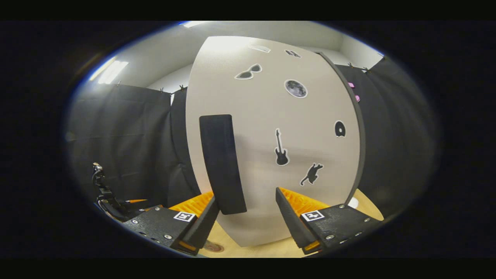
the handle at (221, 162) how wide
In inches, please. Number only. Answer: 1.3
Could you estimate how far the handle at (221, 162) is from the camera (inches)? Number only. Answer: 4.5
